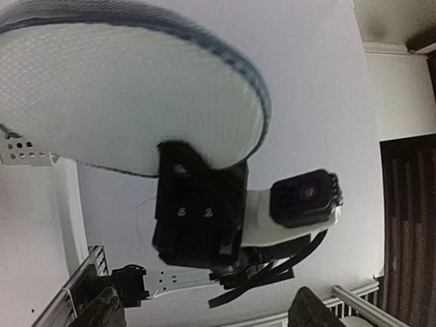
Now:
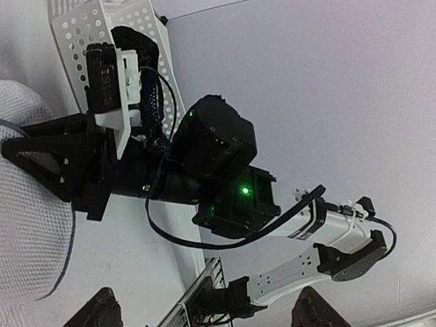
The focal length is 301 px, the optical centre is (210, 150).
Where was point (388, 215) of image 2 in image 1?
hidden
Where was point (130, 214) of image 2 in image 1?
[16, 189]
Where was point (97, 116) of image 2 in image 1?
moved
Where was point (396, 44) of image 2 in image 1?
[295, 53]
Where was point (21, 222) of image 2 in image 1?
out of view
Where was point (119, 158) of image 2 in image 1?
moved
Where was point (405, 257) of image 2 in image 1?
hidden
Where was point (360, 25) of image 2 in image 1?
[263, 31]
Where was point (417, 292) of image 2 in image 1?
[301, 286]
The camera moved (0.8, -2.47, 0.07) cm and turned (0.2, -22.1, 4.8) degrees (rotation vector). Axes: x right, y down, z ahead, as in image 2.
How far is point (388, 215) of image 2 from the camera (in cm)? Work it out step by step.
Match in image 1: hidden, so can't triangulate
Depth by eye ~ 72.0 cm
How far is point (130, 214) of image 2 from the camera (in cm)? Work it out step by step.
Match in image 1: (16, 189)
Lens distortion: too large to triangulate
Depth by eye ~ 45.6 cm
